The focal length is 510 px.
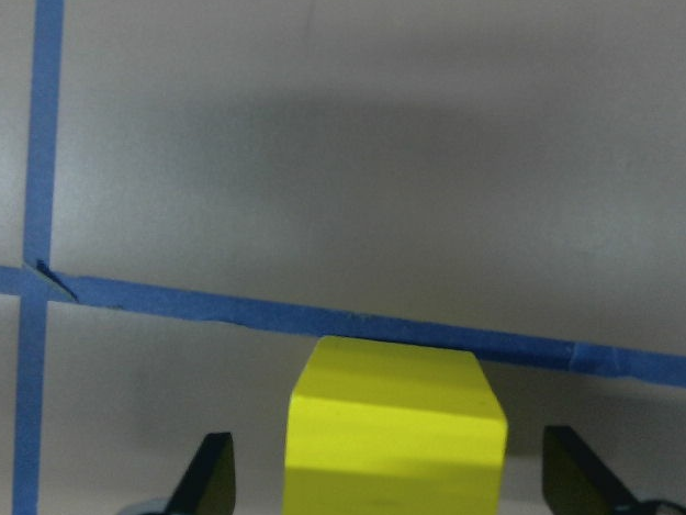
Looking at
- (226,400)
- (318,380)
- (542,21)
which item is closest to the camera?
(318,380)

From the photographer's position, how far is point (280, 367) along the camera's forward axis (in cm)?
17.1

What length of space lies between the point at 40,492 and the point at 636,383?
0.21 meters

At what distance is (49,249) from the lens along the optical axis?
175 millimetres

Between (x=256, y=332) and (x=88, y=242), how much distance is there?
0.07 metres

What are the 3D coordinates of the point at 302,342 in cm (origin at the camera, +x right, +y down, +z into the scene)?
(-1.4, 2.8, 17.0)

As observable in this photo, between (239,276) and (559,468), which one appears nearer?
(559,468)

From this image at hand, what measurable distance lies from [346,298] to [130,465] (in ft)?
0.32

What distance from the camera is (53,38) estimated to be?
16.7 cm

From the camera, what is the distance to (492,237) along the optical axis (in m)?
0.16

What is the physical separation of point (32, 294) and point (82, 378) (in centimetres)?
3.4

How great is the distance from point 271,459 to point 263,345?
4.0 cm

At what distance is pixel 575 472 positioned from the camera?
0.402 ft

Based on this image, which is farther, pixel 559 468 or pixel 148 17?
pixel 148 17

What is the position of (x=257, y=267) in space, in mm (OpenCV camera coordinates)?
(-28, 3, 169)

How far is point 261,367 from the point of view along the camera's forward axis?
0.17 m

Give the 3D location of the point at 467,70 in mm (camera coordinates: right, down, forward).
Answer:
(38, -57, 157)

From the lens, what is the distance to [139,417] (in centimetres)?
17.8

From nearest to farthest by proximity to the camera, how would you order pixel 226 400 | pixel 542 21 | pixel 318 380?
pixel 318 380, pixel 542 21, pixel 226 400

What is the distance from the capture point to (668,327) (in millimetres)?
158

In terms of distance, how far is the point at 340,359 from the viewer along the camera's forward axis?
0.479ft

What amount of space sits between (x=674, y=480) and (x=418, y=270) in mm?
107

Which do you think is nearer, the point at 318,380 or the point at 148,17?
the point at 318,380
